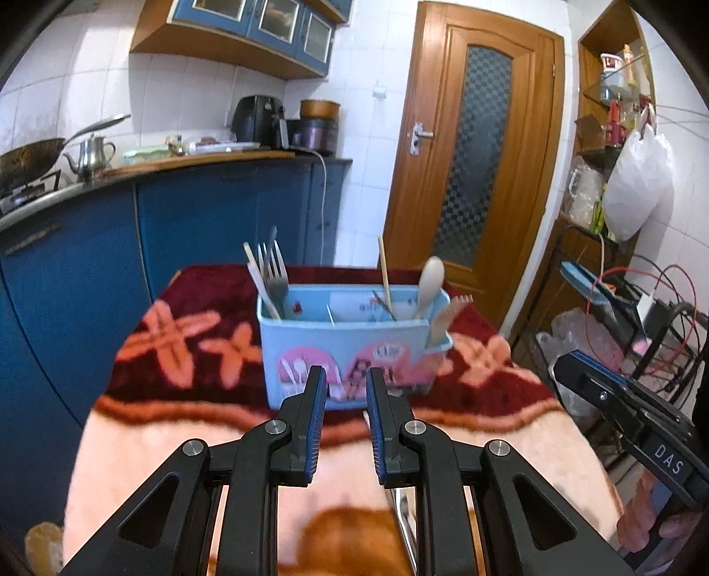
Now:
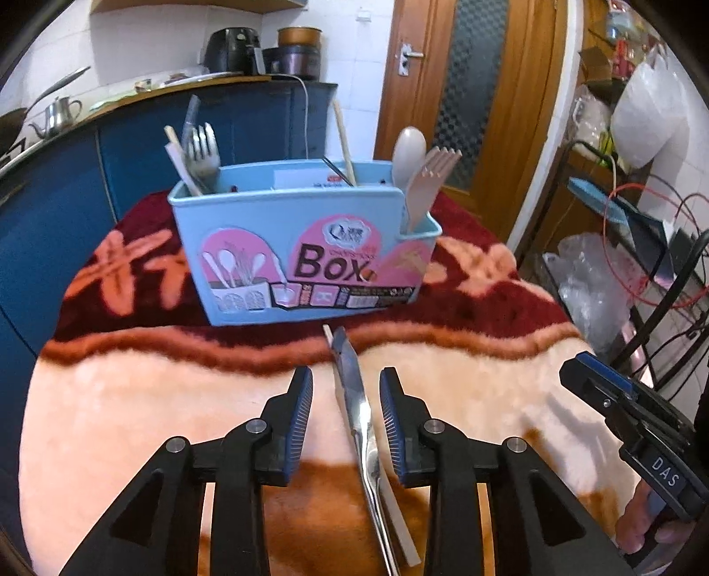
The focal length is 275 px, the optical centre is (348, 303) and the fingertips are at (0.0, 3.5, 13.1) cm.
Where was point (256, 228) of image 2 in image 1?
[325, 347]
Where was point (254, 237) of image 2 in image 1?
[323, 352]
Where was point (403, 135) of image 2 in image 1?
[428, 264]
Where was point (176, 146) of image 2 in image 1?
[257, 267]
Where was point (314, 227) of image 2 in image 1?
[367, 349]
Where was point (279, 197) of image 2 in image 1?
[347, 330]
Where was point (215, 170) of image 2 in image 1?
[284, 287]
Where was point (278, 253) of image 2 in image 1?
[339, 364]
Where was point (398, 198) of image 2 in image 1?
[426, 328]
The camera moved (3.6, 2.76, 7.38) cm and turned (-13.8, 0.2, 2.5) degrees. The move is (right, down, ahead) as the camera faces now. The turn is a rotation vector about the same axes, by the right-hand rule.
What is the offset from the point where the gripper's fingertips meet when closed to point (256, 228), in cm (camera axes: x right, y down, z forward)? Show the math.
Match in image 1: (325, 347)
Lens distortion: too large to triangulate
Depth ≈ 15.1 cm
Right of the camera ≈ -5.4 cm
Down from the camera ≈ -4.4 cm
Offset = (right, down, depth) − fingertips = (-5.4, -4.4, 15.1) − (0.0, 3.5, 13.1) = (-5.4, -7.9, 2.0) cm
If I closed now, would that point be between the fingertips? no
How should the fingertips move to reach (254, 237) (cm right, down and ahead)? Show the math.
Match in image 1: (323, 352)
Lens distortion: too large to triangulate
Depth ≈ 15.4 cm
Right of the camera ≈ -5.6 cm
Down from the camera ≈ -4.0 cm
Offset = (right, down, depth) − fingertips = (-5.6, -4.0, 15.4) − (0.0, 3.5, 13.1) = (-5.6, -7.5, 2.3) cm
If I closed now, would that point be between the fingertips? no
